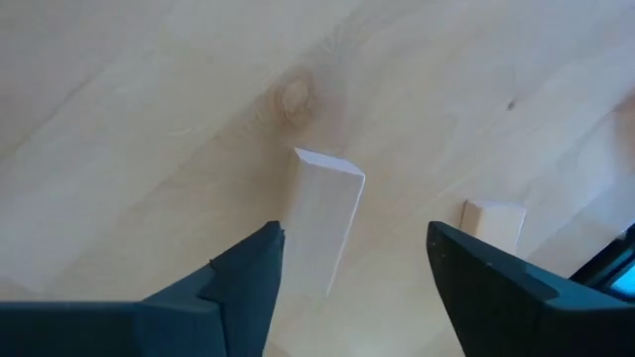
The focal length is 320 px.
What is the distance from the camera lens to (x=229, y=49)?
0.448ft

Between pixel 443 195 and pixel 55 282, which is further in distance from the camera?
pixel 443 195

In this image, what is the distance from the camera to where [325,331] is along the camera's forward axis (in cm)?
19.6

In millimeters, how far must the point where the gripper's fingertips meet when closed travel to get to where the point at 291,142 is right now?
65

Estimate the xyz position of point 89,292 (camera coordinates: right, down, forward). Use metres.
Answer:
(-0.110, 0.052, 0.152)

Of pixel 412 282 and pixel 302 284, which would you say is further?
pixel 412 282

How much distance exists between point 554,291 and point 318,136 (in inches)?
4.55

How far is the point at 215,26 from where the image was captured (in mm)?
133

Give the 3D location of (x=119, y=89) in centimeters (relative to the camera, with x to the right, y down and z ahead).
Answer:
(-8.2, -3.8, 13.1)

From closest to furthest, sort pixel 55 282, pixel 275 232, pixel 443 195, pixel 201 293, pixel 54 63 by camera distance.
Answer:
pixel 201 293, pixel 275 232, pixel 54 63, pixel 55 282, pixel 443 195

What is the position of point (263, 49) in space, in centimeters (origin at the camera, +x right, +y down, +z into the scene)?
(-2.5, -5.8, 14.0)

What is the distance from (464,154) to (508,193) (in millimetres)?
46

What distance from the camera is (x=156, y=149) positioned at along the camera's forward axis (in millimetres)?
141

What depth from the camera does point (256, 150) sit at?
6.00 inches

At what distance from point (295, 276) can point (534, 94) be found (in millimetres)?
168

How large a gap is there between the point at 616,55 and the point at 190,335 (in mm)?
262

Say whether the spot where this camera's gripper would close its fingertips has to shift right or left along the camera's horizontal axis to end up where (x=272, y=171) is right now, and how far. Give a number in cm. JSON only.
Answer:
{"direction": "left", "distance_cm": 3.4}

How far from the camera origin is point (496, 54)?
0.556 feet

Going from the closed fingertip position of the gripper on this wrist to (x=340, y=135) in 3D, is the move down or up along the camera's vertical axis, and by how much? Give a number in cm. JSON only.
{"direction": "up", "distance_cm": 4.2}

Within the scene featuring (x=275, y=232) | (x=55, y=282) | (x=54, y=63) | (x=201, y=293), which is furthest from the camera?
(x=55, y=282)

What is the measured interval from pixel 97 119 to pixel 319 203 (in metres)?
0.098

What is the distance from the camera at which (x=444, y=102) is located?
0.170 meters

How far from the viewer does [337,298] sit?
191mm

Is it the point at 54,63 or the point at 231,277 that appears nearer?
the point at 231,277

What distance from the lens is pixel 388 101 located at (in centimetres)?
16.2

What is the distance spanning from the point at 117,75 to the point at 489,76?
0.589 ft

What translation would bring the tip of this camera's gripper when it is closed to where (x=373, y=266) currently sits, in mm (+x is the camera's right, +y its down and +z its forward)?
(21, 31, 81)
